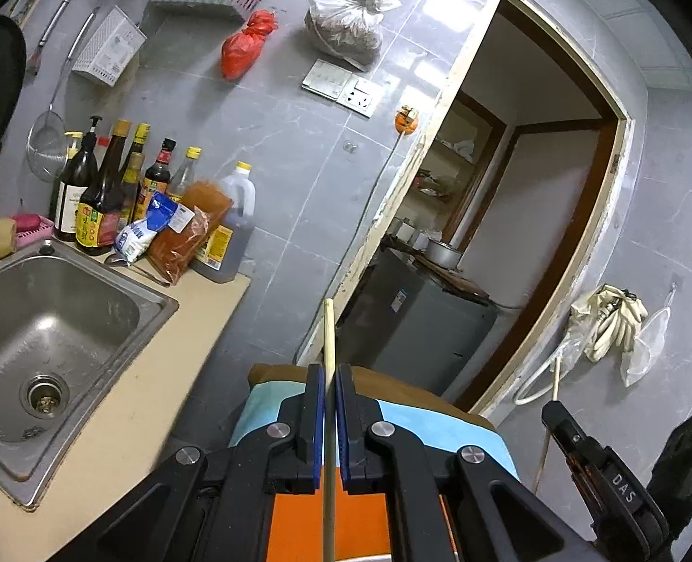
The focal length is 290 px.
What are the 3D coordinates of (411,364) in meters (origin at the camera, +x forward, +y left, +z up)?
(1.274, -0.303, -0.377)

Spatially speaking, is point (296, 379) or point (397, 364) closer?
point (296, 379)

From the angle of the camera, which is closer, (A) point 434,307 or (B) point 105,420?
(B) point 105,420

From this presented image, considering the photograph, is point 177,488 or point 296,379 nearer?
point 177,488

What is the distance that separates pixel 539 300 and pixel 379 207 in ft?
2.365

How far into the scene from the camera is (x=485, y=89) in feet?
5.211

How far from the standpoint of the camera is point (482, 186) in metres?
1.824

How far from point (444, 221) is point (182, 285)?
1.870m

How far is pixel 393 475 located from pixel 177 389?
1.088 ft

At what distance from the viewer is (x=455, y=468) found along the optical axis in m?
0.061

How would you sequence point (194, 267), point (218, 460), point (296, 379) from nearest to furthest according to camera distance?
point (218, 460)
point (296, 379)
point (194, 267)

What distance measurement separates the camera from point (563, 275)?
83.6 cm

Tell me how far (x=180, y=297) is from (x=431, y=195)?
185.9 cm

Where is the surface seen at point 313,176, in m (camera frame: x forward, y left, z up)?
(0.620, 0.069, 0.233)

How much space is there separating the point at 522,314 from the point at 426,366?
1.725 feet

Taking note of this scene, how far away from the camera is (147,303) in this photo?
0.398m

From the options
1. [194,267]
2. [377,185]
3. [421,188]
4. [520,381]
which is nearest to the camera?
[194,267]

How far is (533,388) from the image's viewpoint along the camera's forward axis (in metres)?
0.872

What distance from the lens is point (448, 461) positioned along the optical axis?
0.214 ft

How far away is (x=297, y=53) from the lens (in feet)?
1.668

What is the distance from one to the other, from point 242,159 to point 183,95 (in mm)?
238

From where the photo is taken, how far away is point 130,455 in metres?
0.185

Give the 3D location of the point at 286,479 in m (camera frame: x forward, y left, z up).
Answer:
(0.060, 0.014, -0.050)
